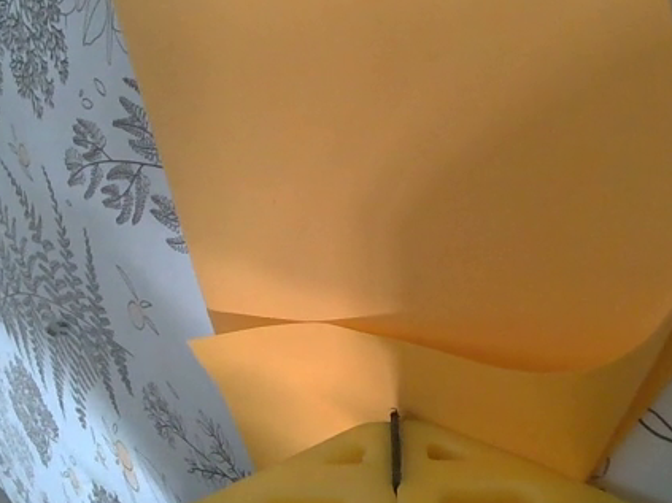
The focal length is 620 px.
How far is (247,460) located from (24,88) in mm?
123

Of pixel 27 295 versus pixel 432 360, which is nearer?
pixel 432 360

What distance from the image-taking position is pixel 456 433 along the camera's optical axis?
0.084 metres

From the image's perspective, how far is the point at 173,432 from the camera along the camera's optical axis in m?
0.169

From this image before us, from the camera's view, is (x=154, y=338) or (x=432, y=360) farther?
(x=154, y=338)

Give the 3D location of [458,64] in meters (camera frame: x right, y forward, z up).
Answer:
(0.014, 0.069, 0.022)

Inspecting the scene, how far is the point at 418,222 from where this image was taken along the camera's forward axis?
0.267ft

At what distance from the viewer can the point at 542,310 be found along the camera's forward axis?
71 mm

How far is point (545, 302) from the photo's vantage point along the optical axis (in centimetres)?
7.0

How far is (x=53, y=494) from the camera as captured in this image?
31.5cm

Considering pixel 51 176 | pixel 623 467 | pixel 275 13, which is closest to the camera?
pixel 623 467

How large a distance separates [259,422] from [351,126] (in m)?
0.069

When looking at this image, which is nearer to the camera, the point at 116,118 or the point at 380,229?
the point at 380,229

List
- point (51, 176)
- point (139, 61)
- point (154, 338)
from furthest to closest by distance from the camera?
point (51, 176), point (154, 338), point (139, 61)

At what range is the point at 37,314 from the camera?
24.2 cm

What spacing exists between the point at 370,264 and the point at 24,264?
0.613 ft

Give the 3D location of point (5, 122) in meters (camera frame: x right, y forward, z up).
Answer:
(-0.106, 0.205, 0.042)

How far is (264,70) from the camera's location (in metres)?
0.096

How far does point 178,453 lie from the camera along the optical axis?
17.1 centimetres

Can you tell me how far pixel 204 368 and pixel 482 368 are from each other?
0.267 ft

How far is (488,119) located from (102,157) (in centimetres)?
11.2

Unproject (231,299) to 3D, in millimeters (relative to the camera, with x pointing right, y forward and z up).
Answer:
(-20, 124, -9)

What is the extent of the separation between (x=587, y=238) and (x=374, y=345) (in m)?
0.040
